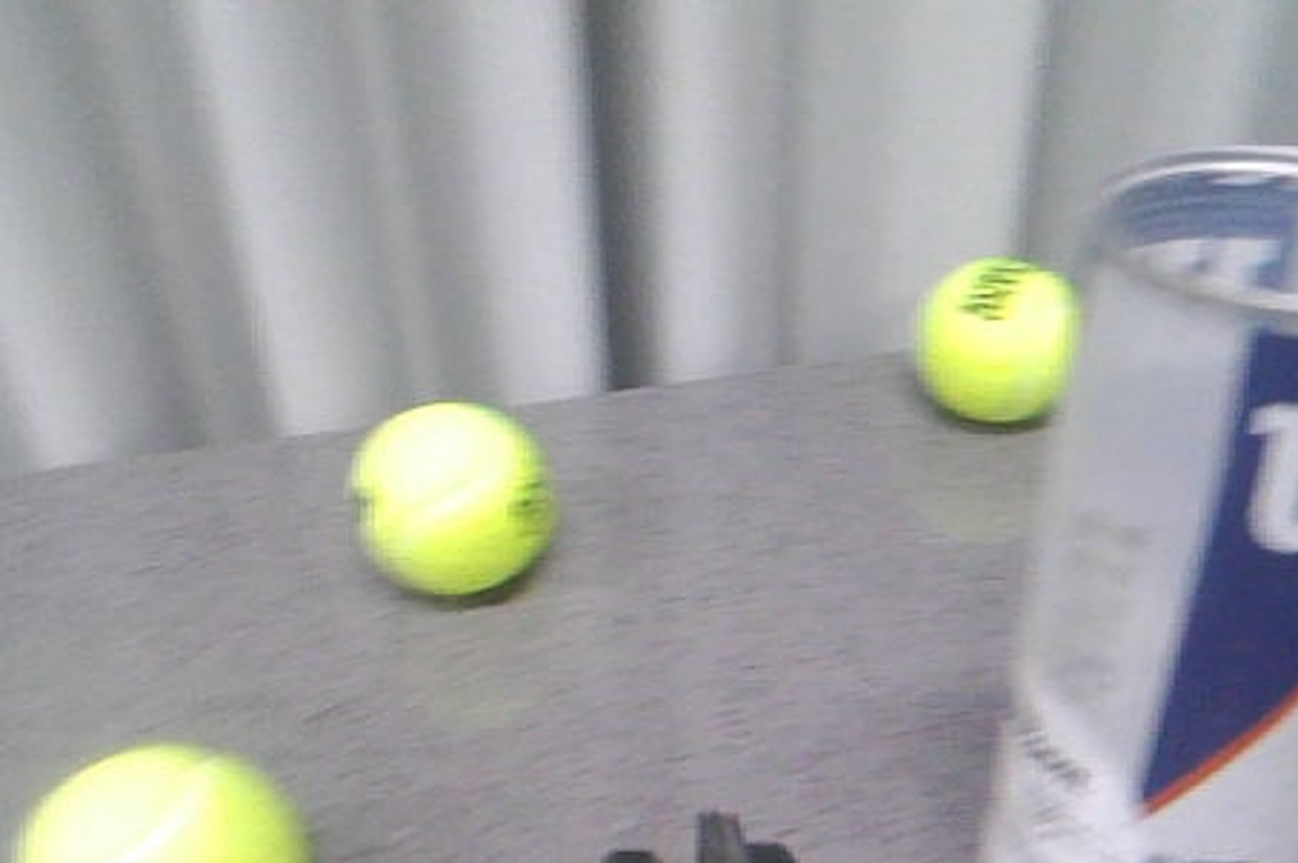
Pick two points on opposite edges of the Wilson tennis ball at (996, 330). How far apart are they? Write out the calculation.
True size ≈ 6.5 cm
Edge pixels: (996, 258), (996, 421)
Apparent size = 421 - 258 = 163 px
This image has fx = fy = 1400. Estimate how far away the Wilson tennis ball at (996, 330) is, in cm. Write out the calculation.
Distance from the camera = focal length × true size / apparent size = 1400 × 6.5 / 163 = 55.8 cm
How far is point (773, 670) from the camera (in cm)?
47.5
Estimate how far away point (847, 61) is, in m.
0.591
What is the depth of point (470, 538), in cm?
47.0
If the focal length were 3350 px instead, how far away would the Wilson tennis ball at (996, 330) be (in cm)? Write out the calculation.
Distance from the camera = focal length × true size / apparent size = 3350 × 6.5 / 163 = 133.6 cm
